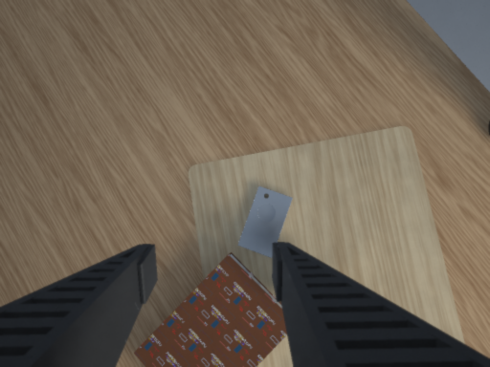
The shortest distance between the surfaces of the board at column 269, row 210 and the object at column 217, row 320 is 0.7 in.
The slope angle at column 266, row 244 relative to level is 0°.
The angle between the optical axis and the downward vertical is 9°.
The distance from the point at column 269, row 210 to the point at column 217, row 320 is 7.6 in.
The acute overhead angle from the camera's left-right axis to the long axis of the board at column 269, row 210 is 70°.
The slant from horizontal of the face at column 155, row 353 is 0°.
